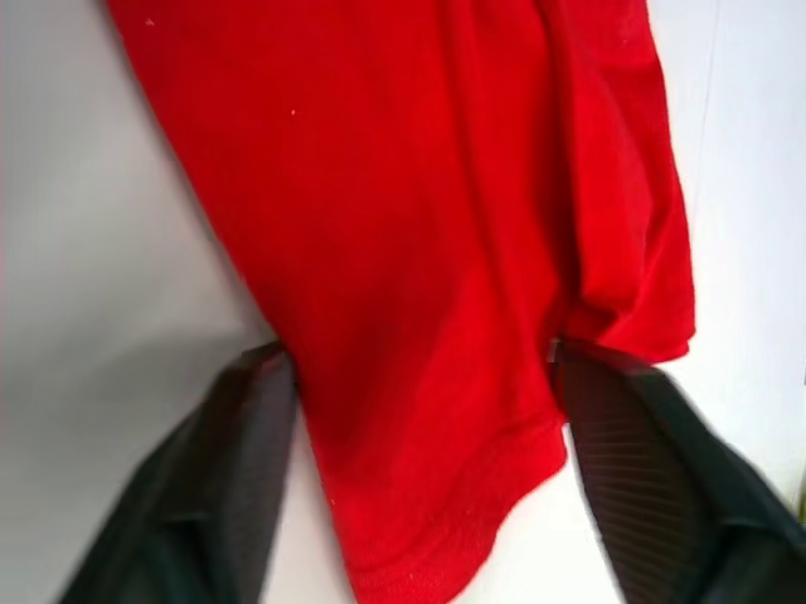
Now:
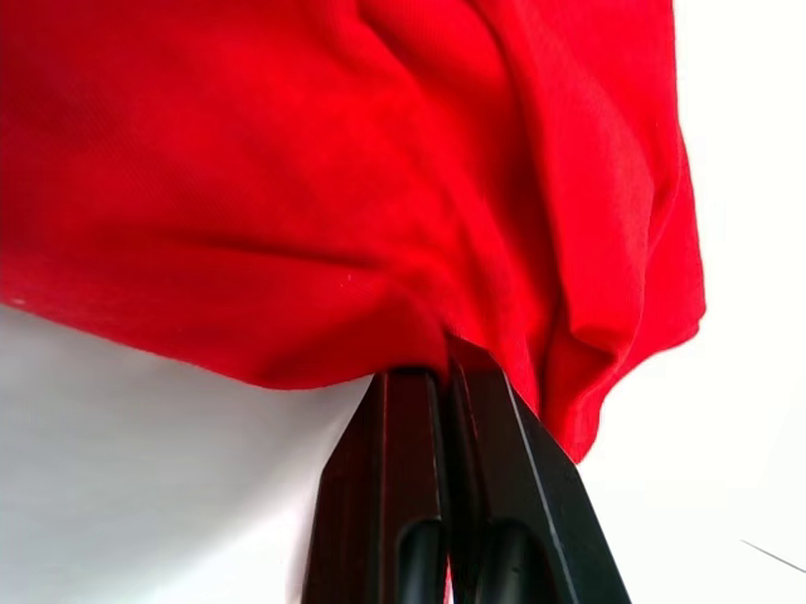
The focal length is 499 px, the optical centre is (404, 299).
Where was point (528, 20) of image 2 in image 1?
out of view
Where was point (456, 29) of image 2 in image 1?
out of view
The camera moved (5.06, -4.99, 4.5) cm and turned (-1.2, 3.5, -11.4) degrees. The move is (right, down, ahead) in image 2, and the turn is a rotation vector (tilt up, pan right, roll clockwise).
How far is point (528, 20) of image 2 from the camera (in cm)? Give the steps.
Same point in image 1: out of view, so can't triangulate
Estimated depth ≈ 9.1 cm
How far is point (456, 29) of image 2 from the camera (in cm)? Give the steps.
Same point in image 1: out of view, so can't triangulate
Estimated depth ≈ 8.6 cm
